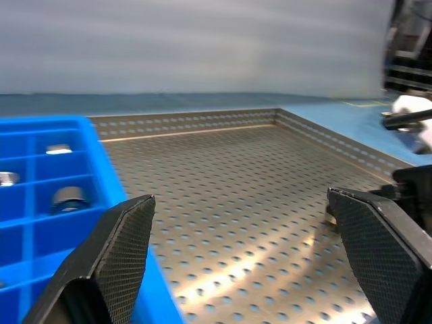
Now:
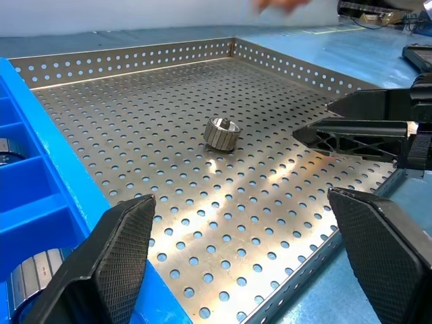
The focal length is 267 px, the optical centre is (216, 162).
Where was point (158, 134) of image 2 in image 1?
[198, 193]
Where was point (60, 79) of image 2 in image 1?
[123, 135]
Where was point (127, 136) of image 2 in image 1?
[172, 192]
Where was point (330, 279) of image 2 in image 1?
out of view
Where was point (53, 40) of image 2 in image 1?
[123, 99]
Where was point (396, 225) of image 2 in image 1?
on the gripper
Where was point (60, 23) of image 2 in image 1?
[131, 86]
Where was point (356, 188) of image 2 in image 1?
hidden
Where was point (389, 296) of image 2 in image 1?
on the gripper
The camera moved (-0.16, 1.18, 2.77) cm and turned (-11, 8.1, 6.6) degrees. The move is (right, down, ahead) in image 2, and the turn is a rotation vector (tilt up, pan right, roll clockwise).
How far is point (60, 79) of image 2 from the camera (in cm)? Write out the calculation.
Same point in image 1: (123, 135)
Lens distortion: small
With the camera's turn undone = (123, 135) rotated by (11, -8.1, -6.6) degrees = (68, 93)
Parallax in y = 93 - 79 = 14 px
Pixels from centre = 93 - 162 = -69 px
Depth = (focal length · move down - pixels from centre · move ahead) / parallax = (267 · 1.18 - (-69) · 2.77) / 14 = (315.06 - (-191.13)) / 14 = 506.19 / 14 = 36.2 cm
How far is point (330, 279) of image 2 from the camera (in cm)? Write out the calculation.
Same point in image 1: out of view, so can't triangulate
Depth ≈ 17.6 cm
